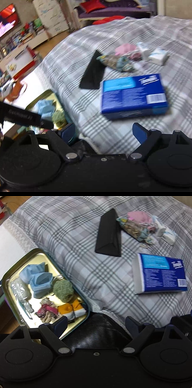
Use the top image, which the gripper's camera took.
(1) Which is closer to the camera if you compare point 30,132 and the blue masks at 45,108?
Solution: point 30,132
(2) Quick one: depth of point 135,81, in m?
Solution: around 0.252m
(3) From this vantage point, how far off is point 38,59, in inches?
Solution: around 36.7in
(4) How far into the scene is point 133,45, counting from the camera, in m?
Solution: around 0.395m
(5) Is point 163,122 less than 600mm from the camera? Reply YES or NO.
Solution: YES
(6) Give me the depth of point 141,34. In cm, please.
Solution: around 49.9cm
